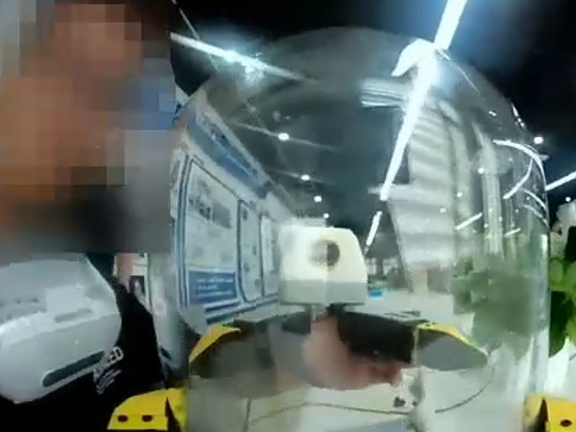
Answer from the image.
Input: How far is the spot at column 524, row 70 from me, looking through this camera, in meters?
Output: 1.88 metres.
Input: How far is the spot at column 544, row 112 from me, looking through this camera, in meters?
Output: 2.24 metres.
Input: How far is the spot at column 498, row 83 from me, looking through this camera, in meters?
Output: 2.20 metres.
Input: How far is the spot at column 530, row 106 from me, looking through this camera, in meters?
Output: 2.29 metres.
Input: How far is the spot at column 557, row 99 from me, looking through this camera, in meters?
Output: 1.98 metres.
